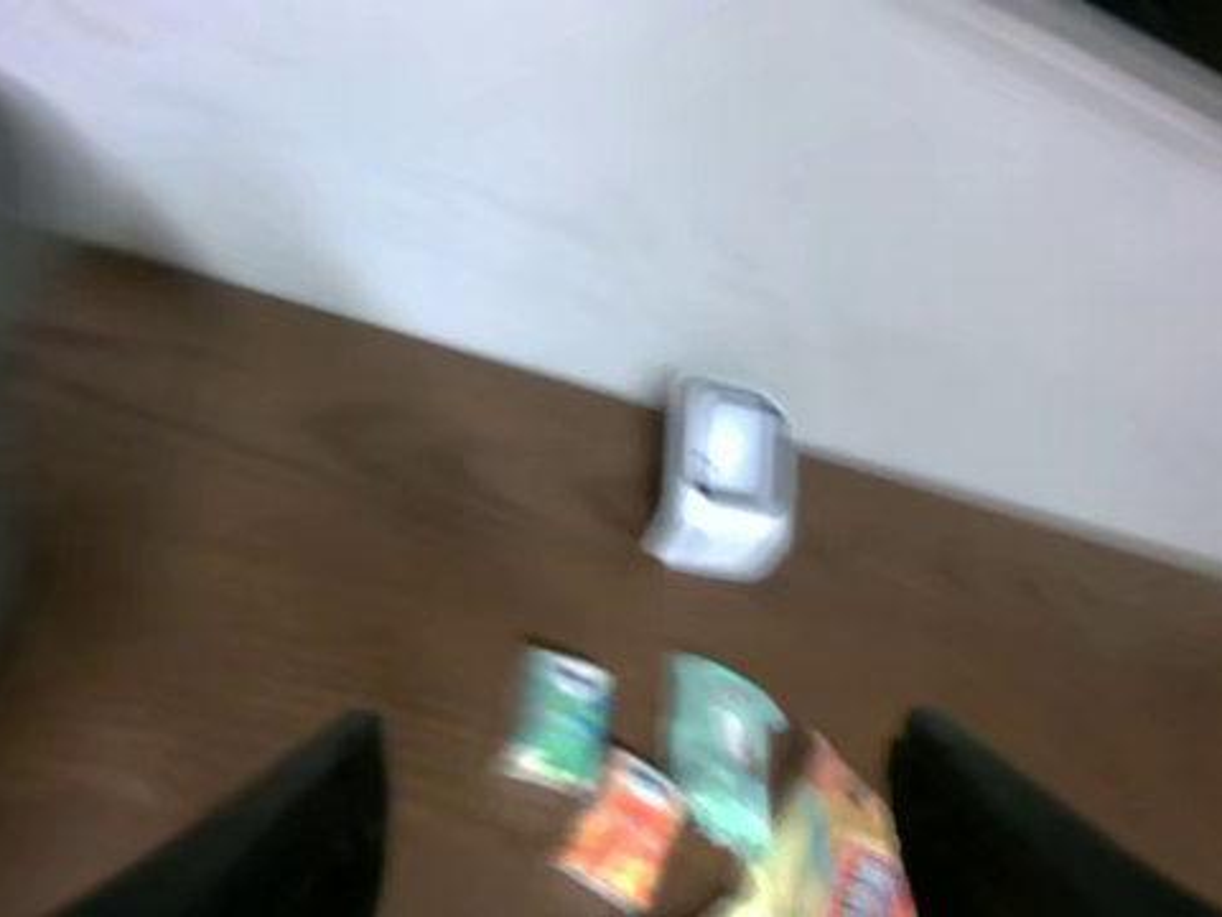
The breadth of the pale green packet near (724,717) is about 0.068 m.
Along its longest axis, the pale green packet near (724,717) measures 0.116 m.
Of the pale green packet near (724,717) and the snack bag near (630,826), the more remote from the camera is the pale green packet.
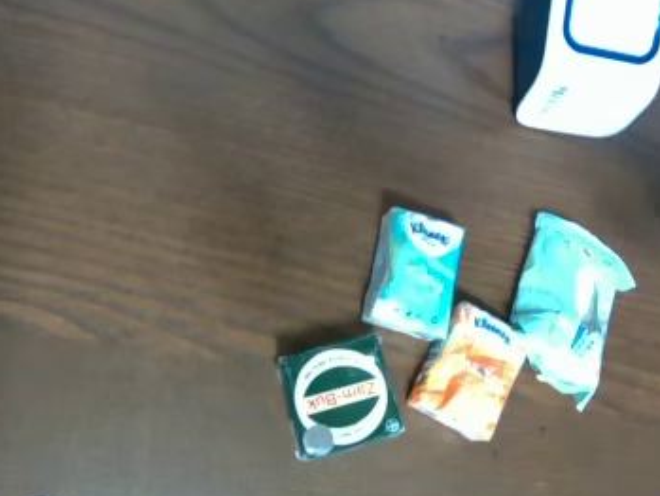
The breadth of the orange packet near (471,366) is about 0.054 m.
